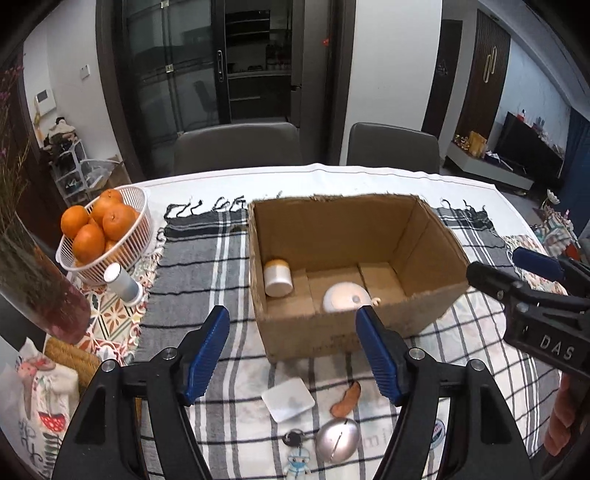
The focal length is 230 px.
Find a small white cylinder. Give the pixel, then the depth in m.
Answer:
[122,283], 0.283 m

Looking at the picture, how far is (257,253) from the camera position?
235 mm

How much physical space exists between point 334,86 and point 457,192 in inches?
40.28

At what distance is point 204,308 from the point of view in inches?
12.76

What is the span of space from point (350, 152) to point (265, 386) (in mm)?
653

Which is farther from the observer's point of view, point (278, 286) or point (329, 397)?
point (278, 286)

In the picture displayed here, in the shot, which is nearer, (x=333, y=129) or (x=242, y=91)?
(x=333, y=129)

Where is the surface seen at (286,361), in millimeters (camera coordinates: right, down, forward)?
(-8, 147, 278)

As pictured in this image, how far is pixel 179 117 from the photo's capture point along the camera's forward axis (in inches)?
46.87

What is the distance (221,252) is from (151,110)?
1453 millimetres

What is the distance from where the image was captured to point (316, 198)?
0.262 meters

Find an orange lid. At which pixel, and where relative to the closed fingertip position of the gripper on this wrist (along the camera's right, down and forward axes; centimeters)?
(276, 263), offset (-2.2, -1.7, 19.1)

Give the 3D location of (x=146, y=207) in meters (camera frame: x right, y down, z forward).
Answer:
(-0.289, -0.087, 0.377)

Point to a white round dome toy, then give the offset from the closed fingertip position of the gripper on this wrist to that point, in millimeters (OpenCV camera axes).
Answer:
[347, 298], offset (75, 30, 167)

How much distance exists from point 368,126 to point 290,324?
0.671 meters

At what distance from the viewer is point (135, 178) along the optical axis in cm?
138.5

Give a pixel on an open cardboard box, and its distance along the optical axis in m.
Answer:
[435, 307], 0.205 m

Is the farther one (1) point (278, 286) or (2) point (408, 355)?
(1) point (278, 286)

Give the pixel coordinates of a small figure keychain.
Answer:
(297,452)

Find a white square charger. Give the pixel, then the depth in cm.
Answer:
(288, 400), 22.6 cm

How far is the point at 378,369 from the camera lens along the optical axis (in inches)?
3.16

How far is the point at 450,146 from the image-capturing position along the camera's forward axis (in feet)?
6.702

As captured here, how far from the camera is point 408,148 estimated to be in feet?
2.093
